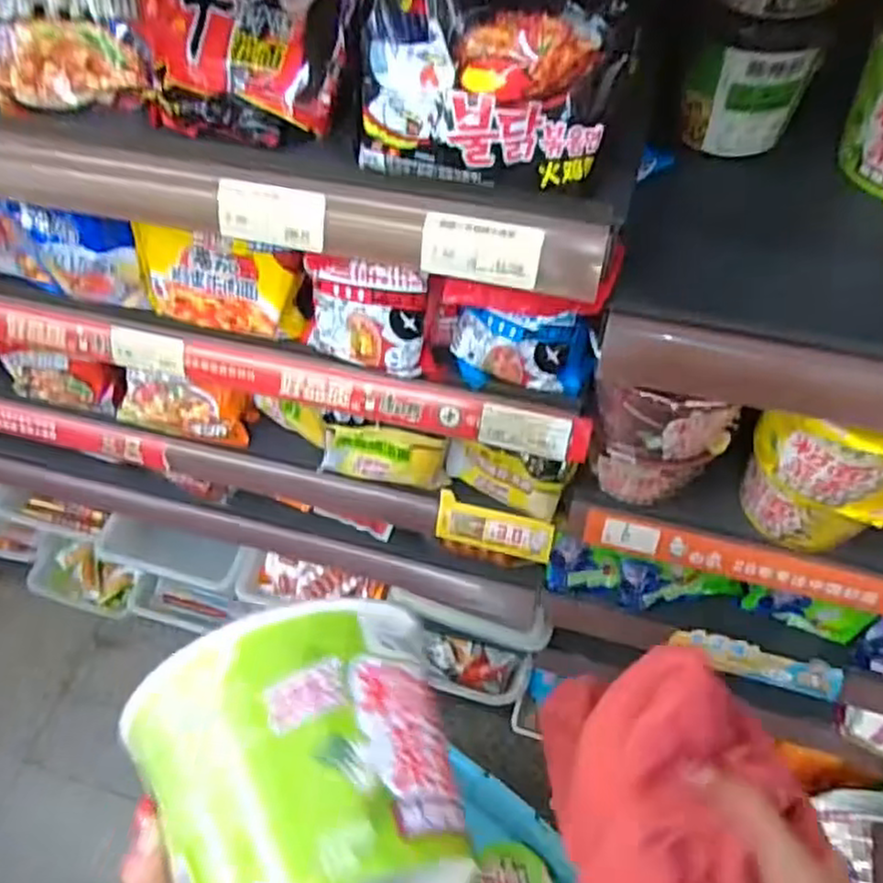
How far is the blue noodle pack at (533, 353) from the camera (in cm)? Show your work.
Edge pixels: (449, 345), (596, 360)
True size ≈ 12.4 cm
Apparent size = √((596 - 449)² + (360 - 345)²) = 148 px
Focal length ≈ 720 px
Depth = focal length × true size / apparent size = 720 × 12.4 / 148 = 60.3 cm
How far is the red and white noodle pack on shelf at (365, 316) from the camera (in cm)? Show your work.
Edge pixels: (363, 261), (364, 368)
True size ≈ 8.8 cm
Apparent size = √((364 - 363)² + (368 - 261)²) = 107 px
Depth = focal length × true size / apparent size = 720 × 8.8 / 107 = 59.2 cm
